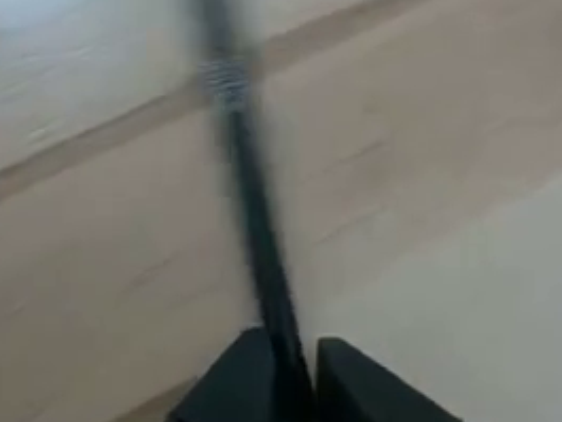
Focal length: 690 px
[INFO] excess range of pixel 527,47 relative to pixel 355,412: 2.1 inches
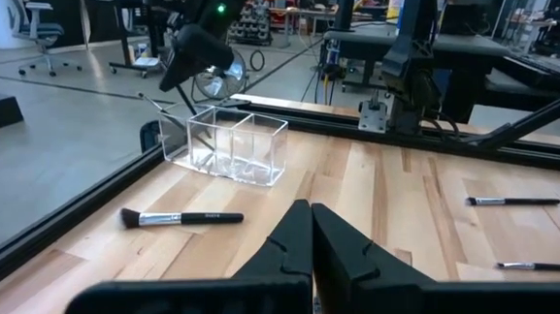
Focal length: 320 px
[INFO] excess range of pixel 374,52 relative to pixel 472,229: 18.3 inches
